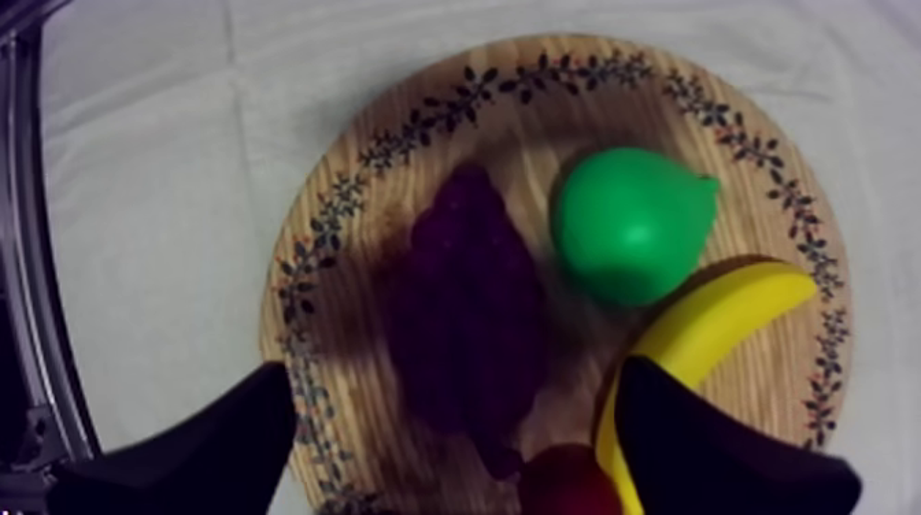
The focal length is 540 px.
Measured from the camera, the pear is 8 inches away.
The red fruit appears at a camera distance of 8 inches.
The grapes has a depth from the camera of 8 inches.
